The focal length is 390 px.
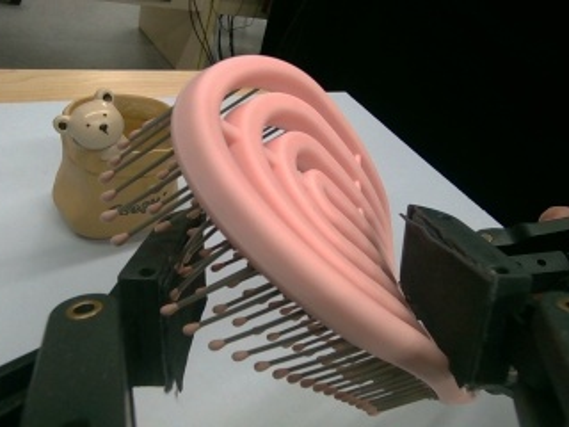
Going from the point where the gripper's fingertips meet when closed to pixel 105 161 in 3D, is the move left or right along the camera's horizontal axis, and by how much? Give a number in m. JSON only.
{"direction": "left", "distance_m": 0.108}

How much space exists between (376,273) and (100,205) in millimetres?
203

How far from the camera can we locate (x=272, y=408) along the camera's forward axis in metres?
0.227

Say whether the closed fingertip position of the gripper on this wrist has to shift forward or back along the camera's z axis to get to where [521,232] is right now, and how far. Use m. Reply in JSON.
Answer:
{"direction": "forward", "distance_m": 0.065}

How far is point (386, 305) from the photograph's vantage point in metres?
0.088

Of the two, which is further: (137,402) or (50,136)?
(50,136)

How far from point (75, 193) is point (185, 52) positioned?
163.2 centimetres

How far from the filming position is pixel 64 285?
0.762 feet

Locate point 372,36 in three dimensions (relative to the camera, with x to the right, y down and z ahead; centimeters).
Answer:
(32.1, -65.1, 143.0)

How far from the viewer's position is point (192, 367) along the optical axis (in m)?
0.227

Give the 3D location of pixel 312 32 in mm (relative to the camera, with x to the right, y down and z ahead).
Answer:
(101, -670, 1435)

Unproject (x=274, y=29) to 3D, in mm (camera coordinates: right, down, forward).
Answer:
(-39, -698, 1458)

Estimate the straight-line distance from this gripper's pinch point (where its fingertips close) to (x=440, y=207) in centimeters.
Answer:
39.1

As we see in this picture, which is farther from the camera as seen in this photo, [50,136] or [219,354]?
[50,136]

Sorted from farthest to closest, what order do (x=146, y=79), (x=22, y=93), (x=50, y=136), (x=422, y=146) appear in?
1. (x=422, y=146)
2. (x=146, y=79)
3. (x=22, y=93)
4. (x=50, y=136)

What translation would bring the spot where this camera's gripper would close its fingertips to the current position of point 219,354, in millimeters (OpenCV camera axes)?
(-44, 80, 124)

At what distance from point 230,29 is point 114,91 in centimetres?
143.6

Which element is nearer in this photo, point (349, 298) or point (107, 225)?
point (349, 298)

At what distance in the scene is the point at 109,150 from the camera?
8.50 inches

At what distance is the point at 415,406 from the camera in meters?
0.262

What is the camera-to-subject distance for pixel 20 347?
7.87 inches

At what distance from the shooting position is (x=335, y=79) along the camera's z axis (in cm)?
162.9

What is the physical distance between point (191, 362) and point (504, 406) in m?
0.228

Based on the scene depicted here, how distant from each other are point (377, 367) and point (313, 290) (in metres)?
0.044

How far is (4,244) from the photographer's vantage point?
0.775ft

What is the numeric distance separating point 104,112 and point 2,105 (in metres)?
0.197

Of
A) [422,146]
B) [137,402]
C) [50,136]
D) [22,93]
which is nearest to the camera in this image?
[137,402]
